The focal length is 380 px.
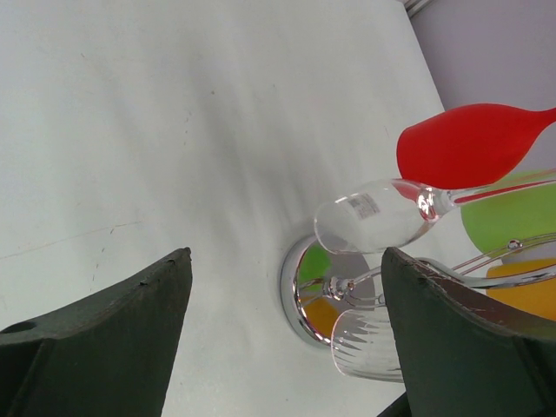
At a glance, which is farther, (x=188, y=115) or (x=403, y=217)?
(x=188, y=115)

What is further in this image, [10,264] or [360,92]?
[360,92]

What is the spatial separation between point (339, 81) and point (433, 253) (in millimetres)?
340

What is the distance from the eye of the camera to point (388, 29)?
774 millimetres

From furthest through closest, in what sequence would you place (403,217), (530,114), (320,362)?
(320,362), (530,114), (403,217)

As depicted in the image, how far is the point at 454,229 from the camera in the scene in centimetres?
70.9

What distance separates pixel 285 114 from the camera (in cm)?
53.1

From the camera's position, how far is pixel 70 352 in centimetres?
6.8

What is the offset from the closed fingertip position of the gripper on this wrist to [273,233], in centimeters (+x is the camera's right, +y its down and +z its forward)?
(-0.9, 1.1, 31.3)

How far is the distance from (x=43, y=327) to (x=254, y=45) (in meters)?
0.529

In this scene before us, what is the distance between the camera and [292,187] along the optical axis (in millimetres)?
502

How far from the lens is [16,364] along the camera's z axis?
55 millimetres

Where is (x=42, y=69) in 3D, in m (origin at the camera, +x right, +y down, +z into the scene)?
(-0.226, -0.134, 0.362)

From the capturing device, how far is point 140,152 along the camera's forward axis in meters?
0.394

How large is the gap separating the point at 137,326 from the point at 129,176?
31.3cm

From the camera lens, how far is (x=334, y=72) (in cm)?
62.5

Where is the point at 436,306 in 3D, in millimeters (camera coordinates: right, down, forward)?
(40, 25, 92)

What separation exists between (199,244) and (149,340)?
0.304 metres

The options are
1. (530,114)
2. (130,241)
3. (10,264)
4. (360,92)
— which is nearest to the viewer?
(530,114)

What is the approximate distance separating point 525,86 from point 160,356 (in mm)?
873

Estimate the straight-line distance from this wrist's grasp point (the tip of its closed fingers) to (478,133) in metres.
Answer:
0.238

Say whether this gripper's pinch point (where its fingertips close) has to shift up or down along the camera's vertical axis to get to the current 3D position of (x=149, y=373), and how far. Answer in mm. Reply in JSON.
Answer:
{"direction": "down", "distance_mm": 27}

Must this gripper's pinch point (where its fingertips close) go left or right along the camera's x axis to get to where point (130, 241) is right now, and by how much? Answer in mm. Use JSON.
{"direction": "left", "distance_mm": 145}

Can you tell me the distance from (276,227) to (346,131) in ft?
0.741

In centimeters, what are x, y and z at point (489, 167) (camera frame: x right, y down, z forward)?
(17.2, -3.4, 29.8)

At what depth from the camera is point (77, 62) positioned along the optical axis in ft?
1.257

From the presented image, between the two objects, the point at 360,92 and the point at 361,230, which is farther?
the point at 360,92
